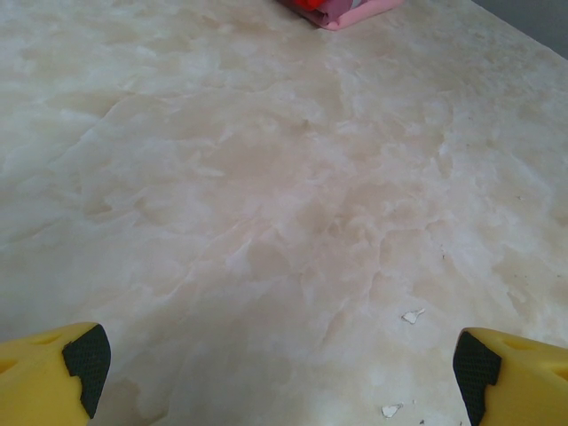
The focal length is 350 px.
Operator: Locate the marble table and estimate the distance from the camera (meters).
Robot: (266,177), 0.23 m
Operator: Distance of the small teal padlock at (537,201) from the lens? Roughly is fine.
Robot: This photo doesn't show any small teal padlock.
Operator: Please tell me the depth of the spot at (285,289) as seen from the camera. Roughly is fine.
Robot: 0.19 m
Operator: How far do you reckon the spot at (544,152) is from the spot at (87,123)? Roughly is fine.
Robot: 0.37 m
